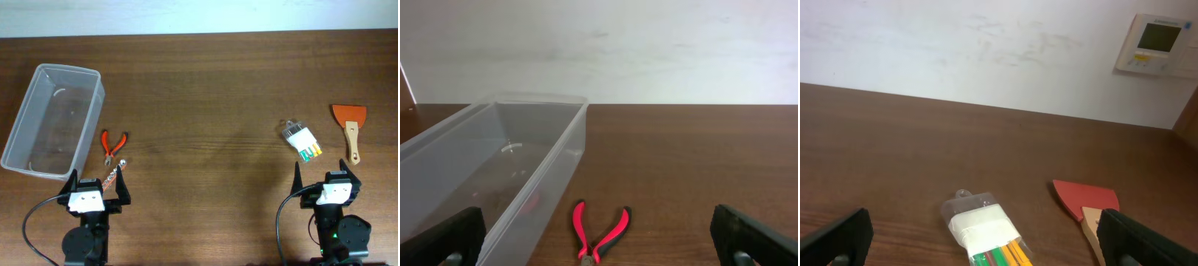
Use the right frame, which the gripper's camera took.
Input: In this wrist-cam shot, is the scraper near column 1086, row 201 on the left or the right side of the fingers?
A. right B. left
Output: A
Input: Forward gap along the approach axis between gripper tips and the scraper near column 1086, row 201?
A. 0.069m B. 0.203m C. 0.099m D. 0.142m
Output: B
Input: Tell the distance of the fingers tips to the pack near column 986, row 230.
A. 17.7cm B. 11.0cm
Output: A
